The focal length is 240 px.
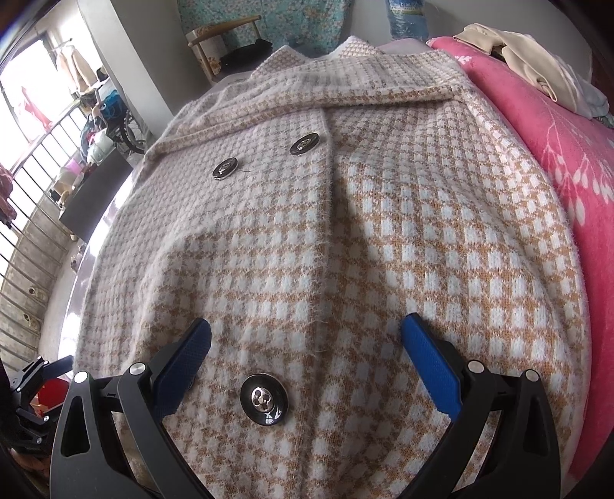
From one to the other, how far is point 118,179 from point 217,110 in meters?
1.265

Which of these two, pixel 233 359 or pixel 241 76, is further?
pixel 241 76

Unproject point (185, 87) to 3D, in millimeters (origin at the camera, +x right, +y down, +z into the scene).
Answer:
(-842, -1186, 1210)

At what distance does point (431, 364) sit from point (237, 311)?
10.2cm

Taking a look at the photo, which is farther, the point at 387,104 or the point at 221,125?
the point at 221,125

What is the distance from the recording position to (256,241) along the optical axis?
0.144 metres

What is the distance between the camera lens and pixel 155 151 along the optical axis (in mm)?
280

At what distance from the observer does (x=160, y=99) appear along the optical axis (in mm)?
1086

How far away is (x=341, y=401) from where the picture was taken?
9.0 centimetres

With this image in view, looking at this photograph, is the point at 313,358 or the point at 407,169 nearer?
the point at 313,358

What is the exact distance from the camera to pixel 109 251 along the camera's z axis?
0.682ft

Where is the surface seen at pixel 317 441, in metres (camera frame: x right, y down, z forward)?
(0.006, 0.084, 0.082)

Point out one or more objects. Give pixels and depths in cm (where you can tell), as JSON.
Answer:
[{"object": "pink blanket", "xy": [556, 153]}, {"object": "black button", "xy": [264, 399], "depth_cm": 9.8}]

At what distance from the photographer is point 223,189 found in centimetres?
18.7

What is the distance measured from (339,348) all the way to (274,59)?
0.510 m

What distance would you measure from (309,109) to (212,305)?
0.723 feet

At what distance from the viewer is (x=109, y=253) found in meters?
0.206

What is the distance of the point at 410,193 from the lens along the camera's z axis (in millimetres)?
129
